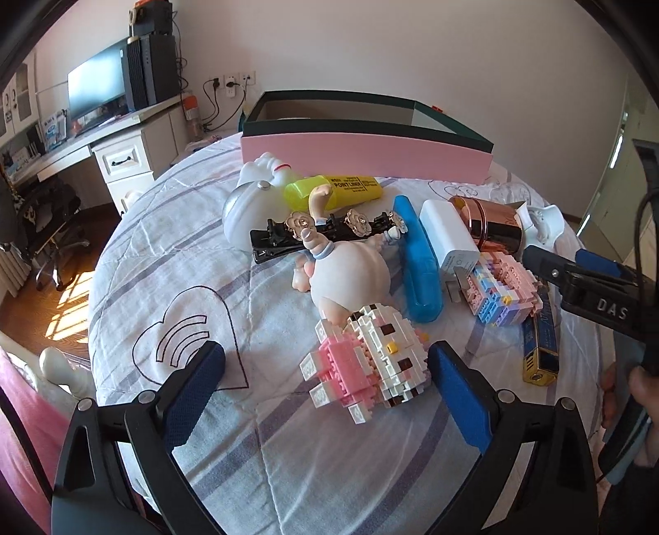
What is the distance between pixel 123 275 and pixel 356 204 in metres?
0.188

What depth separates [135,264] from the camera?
145mm

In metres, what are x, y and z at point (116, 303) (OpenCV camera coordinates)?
(-0.134, 0.021, 0.122)

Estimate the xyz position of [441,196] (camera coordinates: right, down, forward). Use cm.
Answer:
(11.8, -7.5, 22.8)

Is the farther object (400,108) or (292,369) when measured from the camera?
(400,108)

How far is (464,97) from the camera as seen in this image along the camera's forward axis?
3.626 feet

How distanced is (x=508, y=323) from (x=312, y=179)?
149 millimetres

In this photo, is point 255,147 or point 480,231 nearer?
point 480,231

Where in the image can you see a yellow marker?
(338,191)

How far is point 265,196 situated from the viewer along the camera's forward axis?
13.9 centimetres

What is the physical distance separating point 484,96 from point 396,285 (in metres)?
1.757

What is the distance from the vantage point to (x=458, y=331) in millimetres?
123

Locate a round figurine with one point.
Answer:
(350, 272)

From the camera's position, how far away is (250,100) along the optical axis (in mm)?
1096

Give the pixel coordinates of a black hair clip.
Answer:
[325,233]

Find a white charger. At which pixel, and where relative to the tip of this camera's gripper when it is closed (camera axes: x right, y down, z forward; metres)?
[449, 239], offset (0.069, -0.052, -0.004)

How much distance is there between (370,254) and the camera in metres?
0.114

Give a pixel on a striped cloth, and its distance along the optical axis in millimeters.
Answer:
(288, 453), 81 millimeters

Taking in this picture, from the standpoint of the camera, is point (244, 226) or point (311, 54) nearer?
point (244, 226)

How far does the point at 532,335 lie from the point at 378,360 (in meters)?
0.108

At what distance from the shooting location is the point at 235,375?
0.103 meters

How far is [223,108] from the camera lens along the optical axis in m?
1.094

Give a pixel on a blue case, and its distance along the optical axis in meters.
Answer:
[420, 268], 0.129 meters
